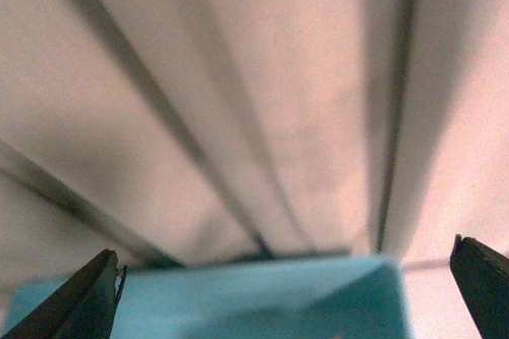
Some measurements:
How far does the hand have to reach forward to get level with the blue box at pixel (192, 330)? Tell me briefly. The blue box at pixel (192, 330): 169 millimetres.
Determine the left-right offset of the blue box at pixel (192, 330) from the fingertips. Answer in a sentence. I'd say 48 millimetres left.
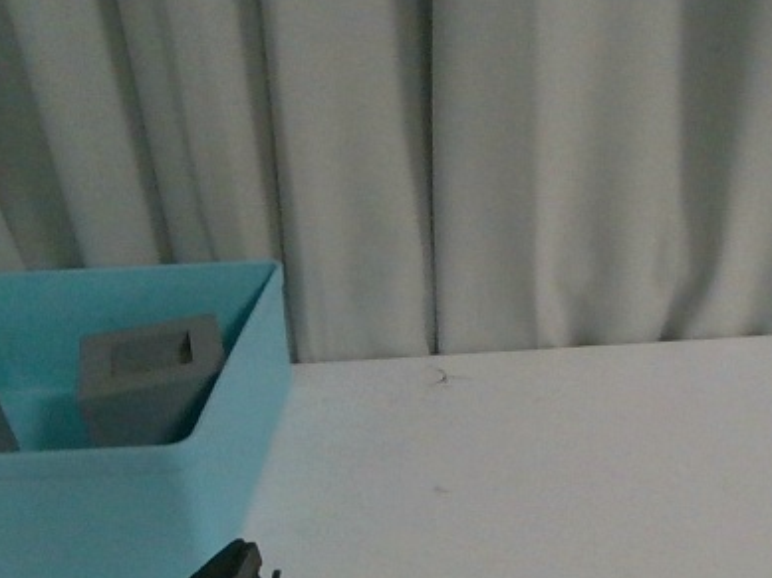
How far does the hand have to reach forward to get level with the blue box at pixel (155, 503)? Tell me briefly. The blue box at pixel (155, 503): 252 millimetres.
Determine the left-right offset of the blue box at pixel (155, 503) from the fingertips. Answer in a sentence. I'd say 185 millimetres left.
